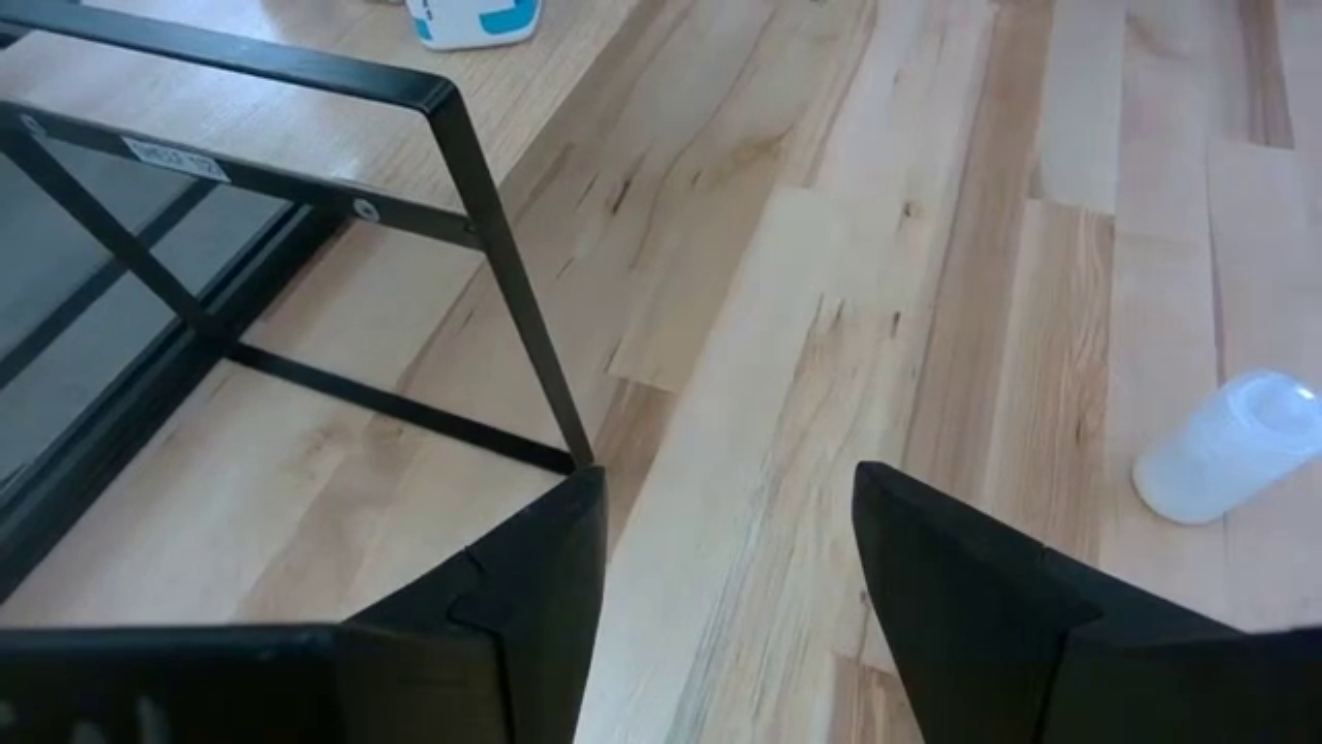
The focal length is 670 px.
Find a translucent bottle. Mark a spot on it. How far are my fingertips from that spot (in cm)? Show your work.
Where the fingertips would meet: at (729, 496), depth ≈ 11.0 cm
Translucent bottle: at (1250, 435), depth ≈ 21.5 cm
Forward = object depth - fingertip depth = 21.5 - 11.0 = 10.5 cm
Right of the fingertips ≈ 17.9 cm
Down from the fingertips ≈ -0.1 cm
Distance = sqrt(forward^2 + right^2 + down^2) = sqrt(10.5^2 + 17.9^2 + (-0.1)^2) = 20.8 cm
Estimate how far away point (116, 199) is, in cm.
28.5
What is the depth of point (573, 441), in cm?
26.3
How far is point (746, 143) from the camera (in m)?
0.399
